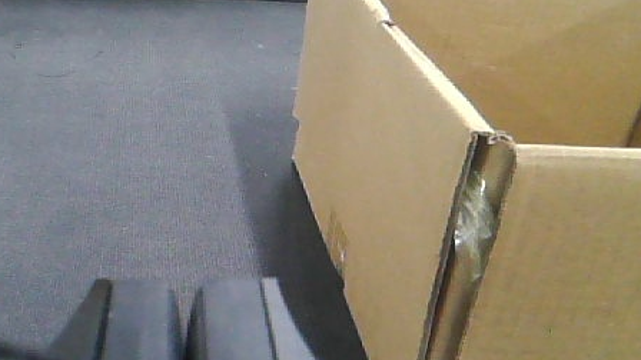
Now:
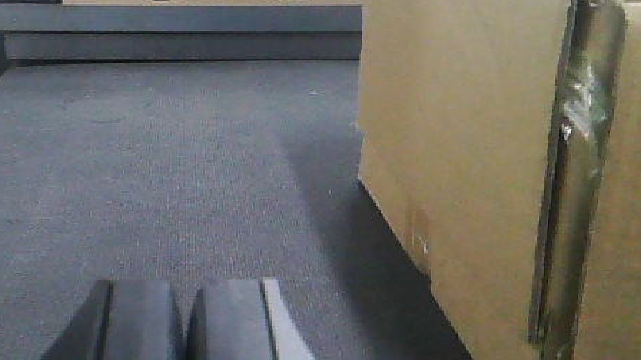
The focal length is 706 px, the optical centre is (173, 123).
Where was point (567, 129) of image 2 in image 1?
[457, 239]
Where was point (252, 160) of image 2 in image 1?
[195, 133]
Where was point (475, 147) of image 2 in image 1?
[388, 204]
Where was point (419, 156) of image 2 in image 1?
[344, 177]
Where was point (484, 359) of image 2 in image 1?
out of view
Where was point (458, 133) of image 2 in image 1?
[376, 181]
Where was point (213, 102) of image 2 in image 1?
[161, 54]
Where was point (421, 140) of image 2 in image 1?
[346, 164]
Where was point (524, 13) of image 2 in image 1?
[437, 119]
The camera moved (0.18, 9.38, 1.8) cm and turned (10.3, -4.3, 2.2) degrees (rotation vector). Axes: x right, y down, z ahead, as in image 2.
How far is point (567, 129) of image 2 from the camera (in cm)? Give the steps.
Match in image 1: (457, 239)
Lens distortion: small
With the camera's turn undone = (457, 239) rotated by (-10.3, 4.3, -2.2) degrees = (543, 368)
Shift in y = 368 - 129 = 239 px
Pixels from centre = 368 - 123 = 245 px
Depth = (focal length × move down - pixels from centre × move ahead) / shift = (706 × 9.38 - 245 × 1.8) / 239 = (6622.28 - 441) / 239 = 6181.28 / 239 = 25.9 cm
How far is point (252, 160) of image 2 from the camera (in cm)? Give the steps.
Match in image 1: (195, 133)
Lens distortion: small
With the camera's turn undone = (195, 133) rotated by (-10.3, 4.3, -2.2) degrees = (252, 260)
Shift in y = 260 - 160 = 100 px
Pixels from centre = 260 - 123 = 137 px
Depth = (focal length × move down - pixels from centre × move ahead) / shift = (706 × 9.38 - 137 × 1.8) / 100 = (6622.28 - 246.6) / 100 = 6375.68 / 100 = 63.8 cm
